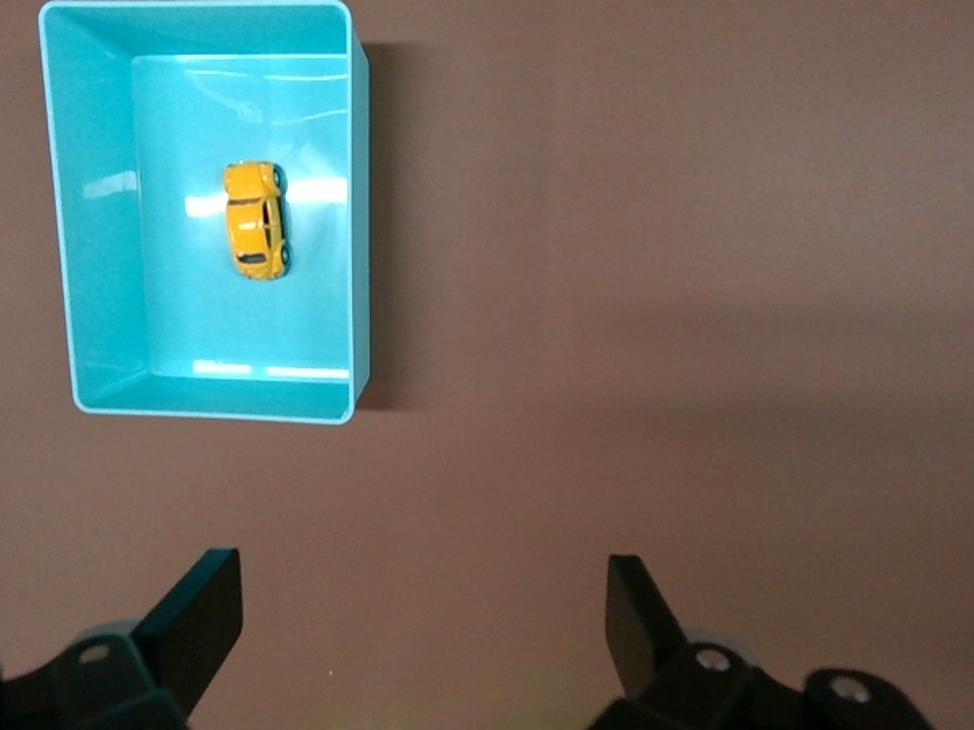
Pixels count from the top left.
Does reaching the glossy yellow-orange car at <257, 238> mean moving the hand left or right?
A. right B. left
B

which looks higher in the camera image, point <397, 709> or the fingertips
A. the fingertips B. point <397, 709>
A

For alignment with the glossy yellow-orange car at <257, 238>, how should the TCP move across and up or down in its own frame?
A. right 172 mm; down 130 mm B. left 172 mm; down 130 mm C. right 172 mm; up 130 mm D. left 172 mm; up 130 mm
D

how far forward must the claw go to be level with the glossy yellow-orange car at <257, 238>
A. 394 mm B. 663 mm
A

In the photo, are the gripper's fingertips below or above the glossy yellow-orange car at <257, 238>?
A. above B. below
B

